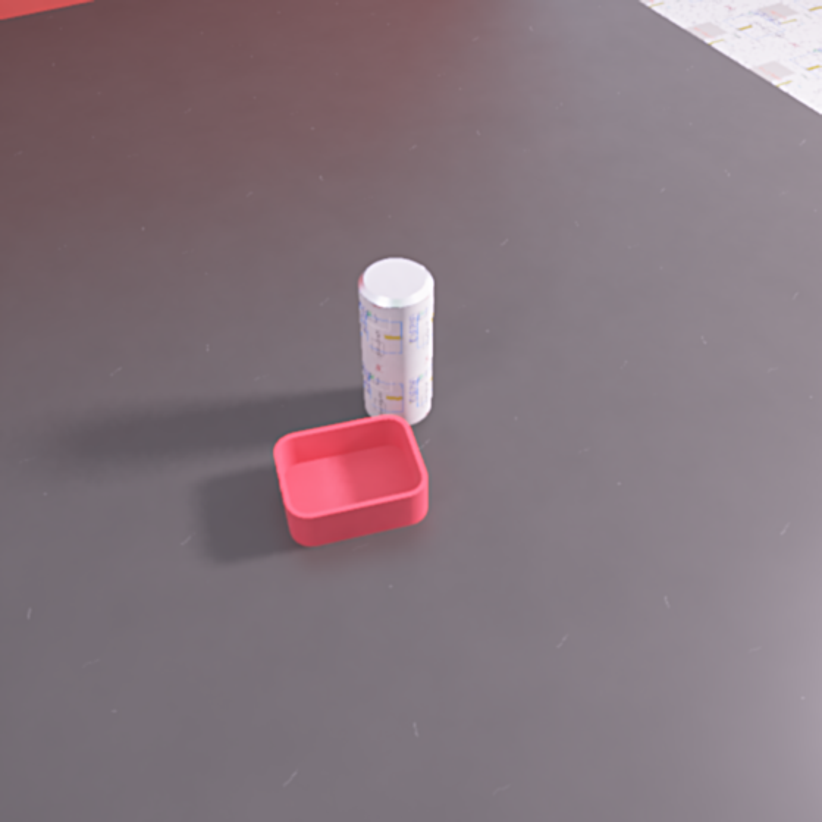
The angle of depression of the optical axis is 47 deg.
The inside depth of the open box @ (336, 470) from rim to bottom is 3.1cm.
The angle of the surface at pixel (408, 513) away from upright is 0 deg.
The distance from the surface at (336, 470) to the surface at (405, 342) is 11.5cm.
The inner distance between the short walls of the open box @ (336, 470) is 9.6cm.
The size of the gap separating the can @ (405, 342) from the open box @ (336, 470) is 1.5cm.
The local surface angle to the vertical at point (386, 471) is 90 deg.
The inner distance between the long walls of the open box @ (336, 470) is 7.3cm.
